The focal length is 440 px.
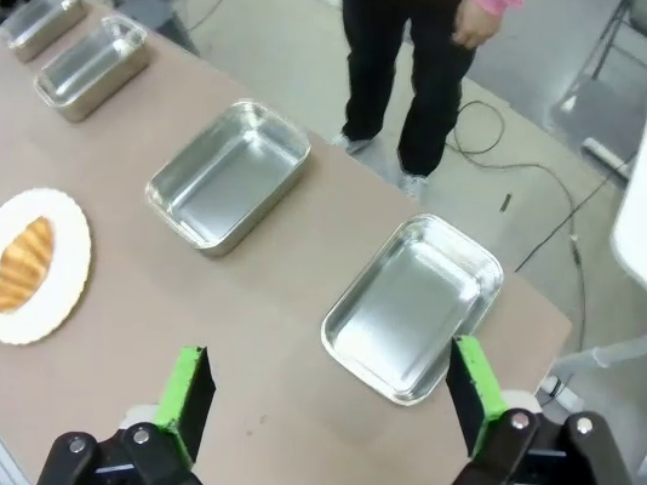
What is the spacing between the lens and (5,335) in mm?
455

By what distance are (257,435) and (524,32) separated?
2.232 m

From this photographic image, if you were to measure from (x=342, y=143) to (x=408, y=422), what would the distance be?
127.0 cm

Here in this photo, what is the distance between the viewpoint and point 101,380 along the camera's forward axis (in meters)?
0.453

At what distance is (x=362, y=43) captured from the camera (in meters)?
1.087

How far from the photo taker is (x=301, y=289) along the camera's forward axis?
1.627 ft

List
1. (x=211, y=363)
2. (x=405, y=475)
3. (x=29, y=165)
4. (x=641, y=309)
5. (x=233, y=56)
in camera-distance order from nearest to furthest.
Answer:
(x=405, y=475), (x=211, y=363), (x=29, y=165), (x=641, y=309), (x=233, y=56)

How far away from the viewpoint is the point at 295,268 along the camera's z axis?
0.505 m

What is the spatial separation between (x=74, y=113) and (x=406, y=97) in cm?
142.5

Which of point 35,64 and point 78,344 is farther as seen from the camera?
point 35,64

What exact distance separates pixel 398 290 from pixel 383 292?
0.68 inches

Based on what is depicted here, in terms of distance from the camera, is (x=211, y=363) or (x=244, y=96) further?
(x=244, y=96)

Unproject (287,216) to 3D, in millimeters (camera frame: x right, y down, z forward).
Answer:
(-43, -32, 530)

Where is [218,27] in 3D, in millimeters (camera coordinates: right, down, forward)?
(-516, -1071, 1956)

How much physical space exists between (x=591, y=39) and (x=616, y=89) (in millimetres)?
366

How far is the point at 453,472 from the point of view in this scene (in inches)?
16.31

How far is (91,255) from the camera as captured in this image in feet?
1.678

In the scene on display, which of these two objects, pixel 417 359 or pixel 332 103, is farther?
pixel 332 103

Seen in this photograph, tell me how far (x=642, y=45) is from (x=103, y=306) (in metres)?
2.872

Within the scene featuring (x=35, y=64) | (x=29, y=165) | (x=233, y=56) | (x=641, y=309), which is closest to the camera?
(x=29, y=165)

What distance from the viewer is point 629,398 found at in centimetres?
123.8

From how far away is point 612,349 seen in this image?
820 mm

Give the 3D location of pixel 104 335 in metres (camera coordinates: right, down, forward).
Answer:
(-0.262, 0.113, 0.474)
